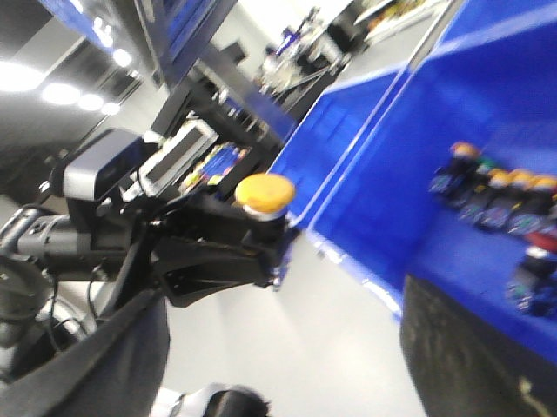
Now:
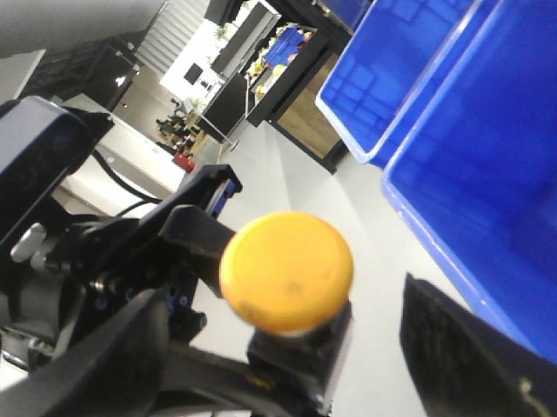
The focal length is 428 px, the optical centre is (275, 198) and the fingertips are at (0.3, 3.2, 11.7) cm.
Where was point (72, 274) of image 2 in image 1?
[141, 215]
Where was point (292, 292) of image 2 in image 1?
[269, 194]
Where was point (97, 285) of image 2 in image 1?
[155, 222]
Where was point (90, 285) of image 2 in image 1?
[149, 223]
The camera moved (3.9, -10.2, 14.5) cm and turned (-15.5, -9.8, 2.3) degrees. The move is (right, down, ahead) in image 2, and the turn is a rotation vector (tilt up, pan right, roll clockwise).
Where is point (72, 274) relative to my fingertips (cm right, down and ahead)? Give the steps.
Match in image 1: (141, 215)
Lens distortion: small
With the camera's turn undone = (141, 215) rotated by (15.5, 9.8, -2.3) degrees = (215, 103)
Parallax in y = 103 - 274 = -171 px
Pixels from centre = 103 - 198 = -95 px
Depth = (focal length × move down - pixels from centre × move ahead) / parallax = (428 × (-10.2) - (-95) × 14.5) / (-171) = (-4365.6 - (-1377.5)) / (-171) = -2988.1 / (-171) = 17.5 cm
Right of the camera = (x - centre x) × depth / focal length = (72 - 275) × 17.5 / 428 = -8.3 cm
Down from the camera = (y - centre y) × depth / focal length = (274 - 198) × 17.5 / 428 = 3.1 cm
From the fingertips = (right, down, depth) - fingertips = (-8.3, 3.1, 17.5) - (0.3, 3.2, 11.7) = (-8.6, -0.1, 5.8) cm
If I closed now, would that point be between the fingertips? no
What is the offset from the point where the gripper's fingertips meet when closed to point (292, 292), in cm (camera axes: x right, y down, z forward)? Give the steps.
Match in image 1: (269, 194)
Lens distortion: small
With the camera's turn undone = (269, 194) rotated by (15.5, 9.8, -2.3) degrees = (342, 73)
Parallax in y = 73 - 292 = -219 px
Pixels from centre = 73 - 198 = -125 px
Depth = (focal length × move down - pixels from centre × move ahead) / parallax = (428 × (-10.2) - (-125) × 14.5) / (-219) = (-4365.6 - (-1812.5)) / (-219) = -2553.1 / (-219) = 11.7 cm
Right of the camera = (x - centre x) × depth / focal length = (292 - 275) × 11.7 / 428 = 0.5 cm
Down from the camera = (y - centre y) × depth / focal length = (292 - 198) × 11.7 / 428 = 2.6 cm
From the fingertips = (right, down, depth) - fingertips = (0.5, 2.6, 11.7) - (0.3, 3.2, 11.7) = (0.2, -0.6, 0.0) cm
If I closed now, would that point be between the fingertips? yes
